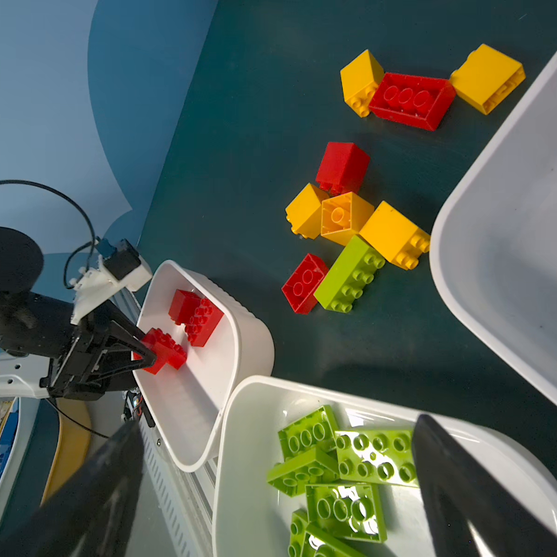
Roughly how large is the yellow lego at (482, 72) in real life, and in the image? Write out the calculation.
Physical size ≈ 4.1 cm
Opposite edges: (467, 57), (506, 96)
Apparent size = √((506 − 467)² + (96 − 57)²) = 55 px
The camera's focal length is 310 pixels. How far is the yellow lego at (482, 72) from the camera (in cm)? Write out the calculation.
Distance from the camera = focal length × physical size / apparent size = 310 × 4.1 / 55 = 23.1 cm
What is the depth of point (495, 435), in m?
0.151
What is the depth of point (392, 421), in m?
0.240
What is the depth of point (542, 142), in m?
0.183
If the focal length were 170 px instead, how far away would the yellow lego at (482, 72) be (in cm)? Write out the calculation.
Distance from the camera = focal length × physical size / apparent size = 170 × 4.1 / 55 = 12.7 cm
